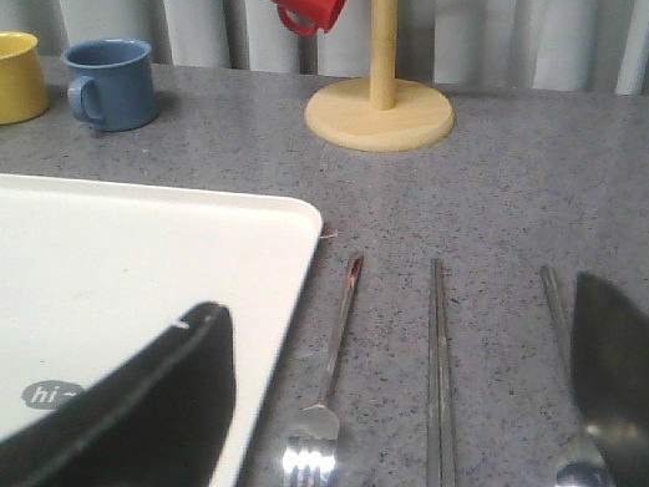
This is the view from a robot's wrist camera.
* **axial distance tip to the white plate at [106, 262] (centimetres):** 26.6
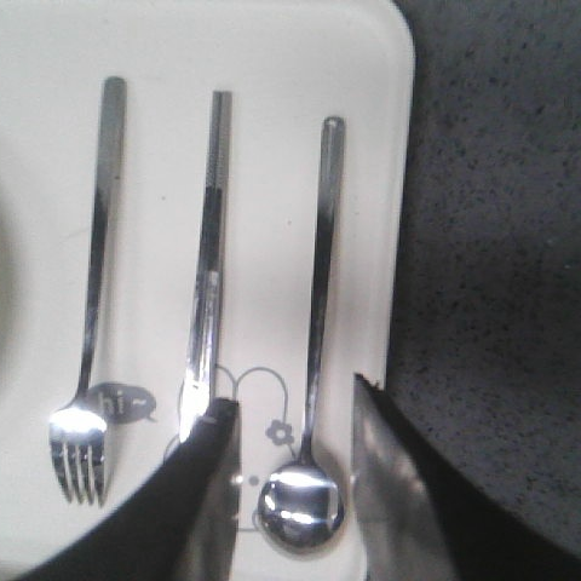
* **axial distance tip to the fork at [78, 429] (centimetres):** 11.4
